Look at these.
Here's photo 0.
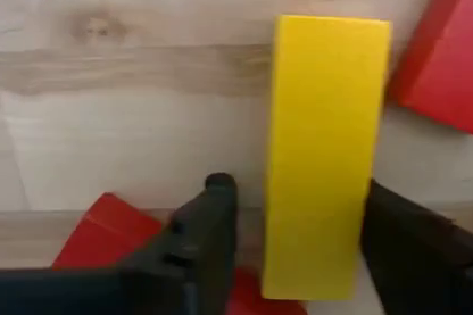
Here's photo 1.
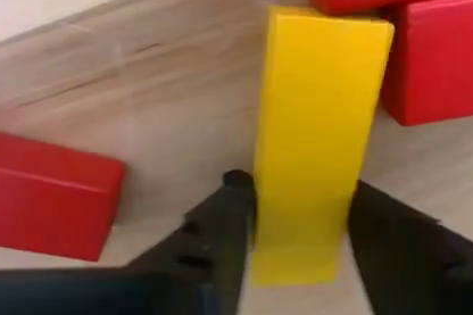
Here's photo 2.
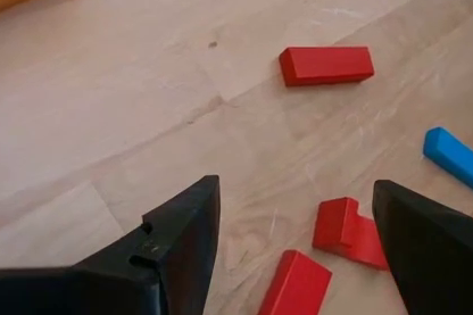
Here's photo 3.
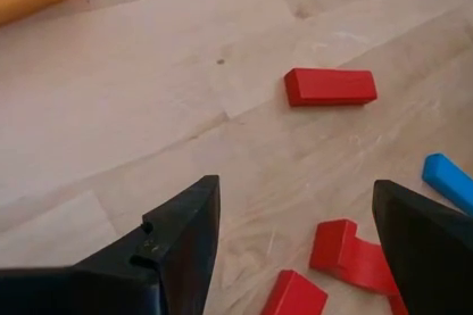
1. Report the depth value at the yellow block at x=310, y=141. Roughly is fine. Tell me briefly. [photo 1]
Roughly 8 centimeters.
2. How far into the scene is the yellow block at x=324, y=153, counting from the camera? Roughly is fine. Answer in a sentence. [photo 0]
It's about 8 centimeters away.
